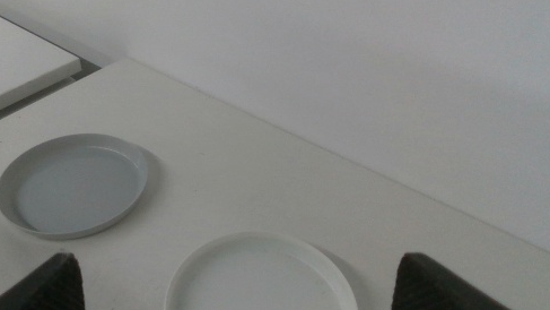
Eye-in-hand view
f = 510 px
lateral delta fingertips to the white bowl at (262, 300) 0.045 metres right
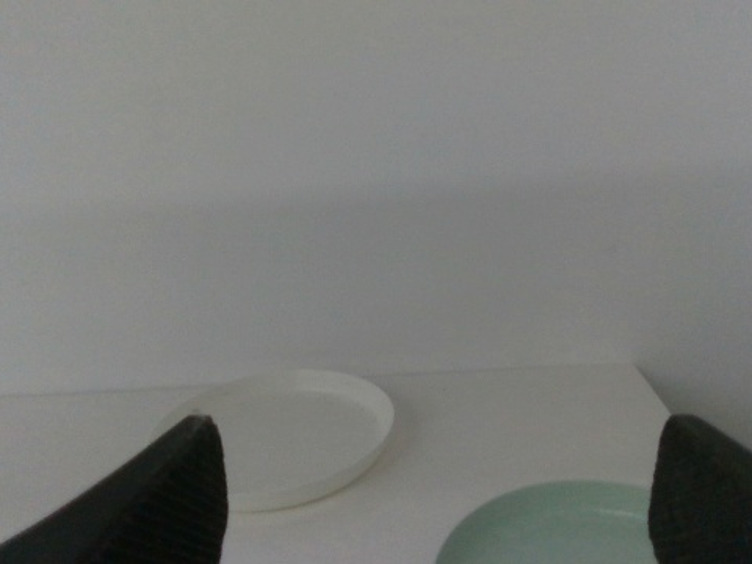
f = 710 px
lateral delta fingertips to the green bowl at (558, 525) 0.091 metres right
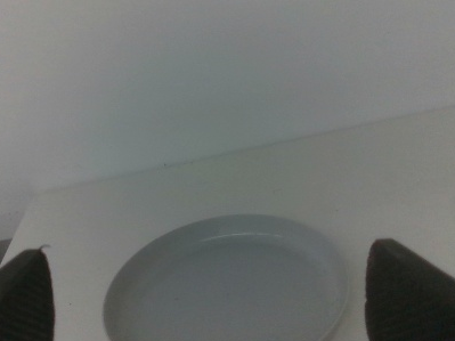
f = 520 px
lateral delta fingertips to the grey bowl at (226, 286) 0.024 metres right
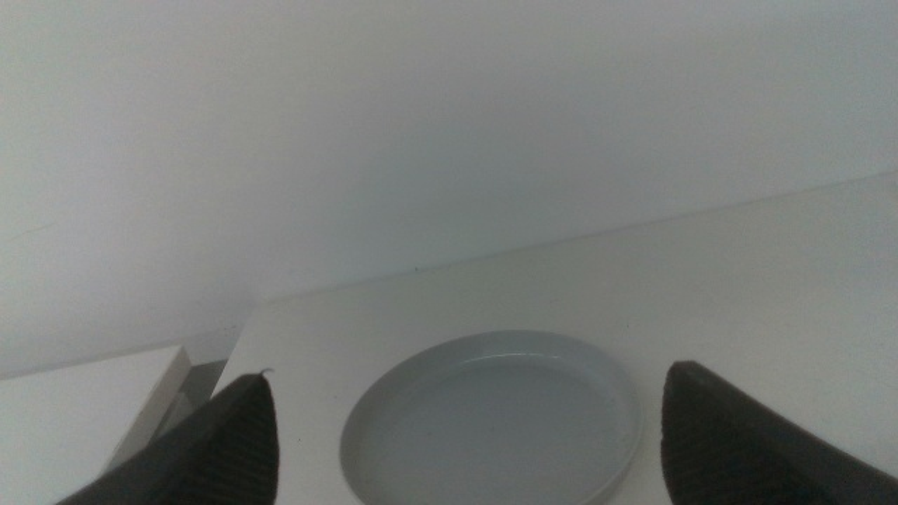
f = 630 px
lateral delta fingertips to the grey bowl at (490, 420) 0.024 metres right
